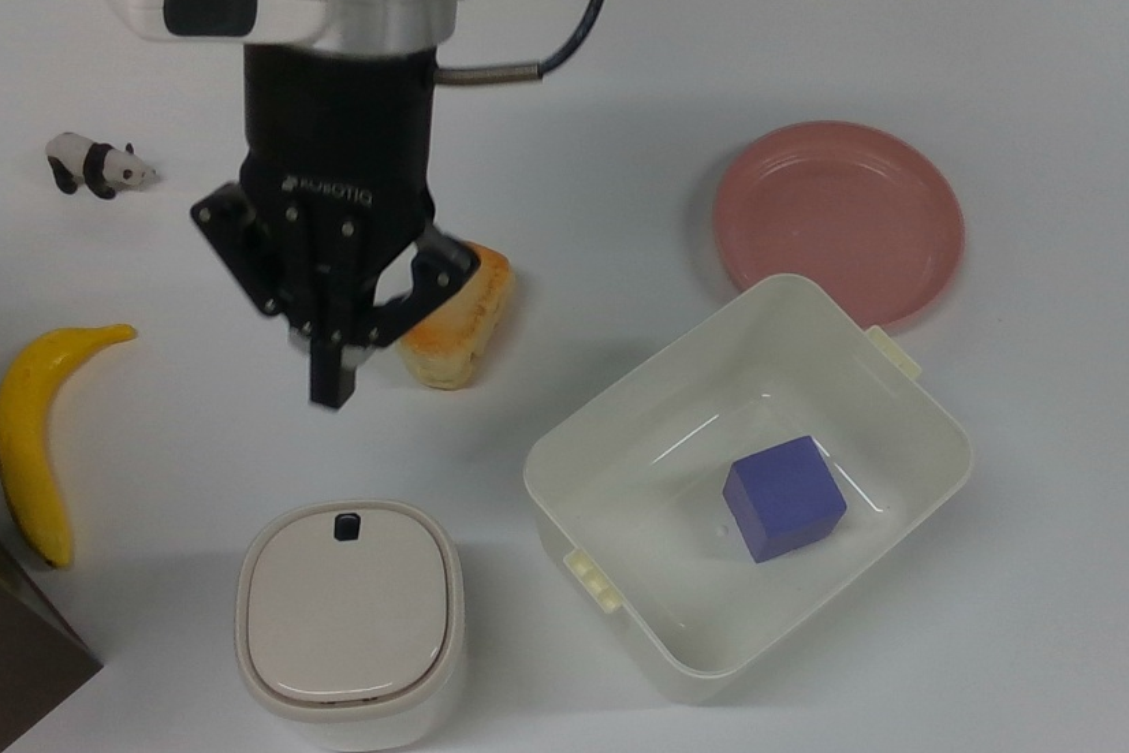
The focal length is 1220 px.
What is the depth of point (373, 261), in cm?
52.0
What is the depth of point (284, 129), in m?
0.468
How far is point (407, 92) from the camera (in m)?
0.469
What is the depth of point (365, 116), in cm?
46.4
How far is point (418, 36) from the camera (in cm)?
45.1
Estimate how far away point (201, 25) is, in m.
0.420
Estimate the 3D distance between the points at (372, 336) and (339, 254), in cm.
4.1
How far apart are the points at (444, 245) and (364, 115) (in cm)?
7.2
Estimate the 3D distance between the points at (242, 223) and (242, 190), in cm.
1.4
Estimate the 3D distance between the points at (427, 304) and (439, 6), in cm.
12.6
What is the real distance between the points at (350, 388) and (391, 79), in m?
0.159
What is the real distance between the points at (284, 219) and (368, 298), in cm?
5.9
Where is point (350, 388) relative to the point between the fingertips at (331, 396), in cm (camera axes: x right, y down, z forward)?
1.2, -0.4, -1.5
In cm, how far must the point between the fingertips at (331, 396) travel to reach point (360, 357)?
2.9
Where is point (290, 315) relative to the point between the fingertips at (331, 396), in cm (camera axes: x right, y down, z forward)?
-1.3, -3.7, -2.8
